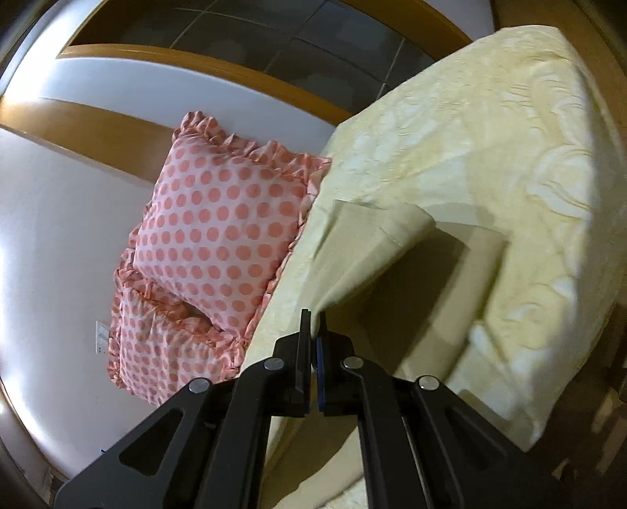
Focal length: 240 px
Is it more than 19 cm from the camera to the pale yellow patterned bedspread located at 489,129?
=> no
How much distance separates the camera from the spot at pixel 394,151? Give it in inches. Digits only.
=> 8.0
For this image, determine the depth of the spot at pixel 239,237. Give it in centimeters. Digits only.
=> 44.2
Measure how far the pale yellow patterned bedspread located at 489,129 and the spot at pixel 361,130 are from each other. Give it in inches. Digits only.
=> 9.9
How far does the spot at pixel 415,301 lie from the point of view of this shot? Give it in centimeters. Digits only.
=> 11.7
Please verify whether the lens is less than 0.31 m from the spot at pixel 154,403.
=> no
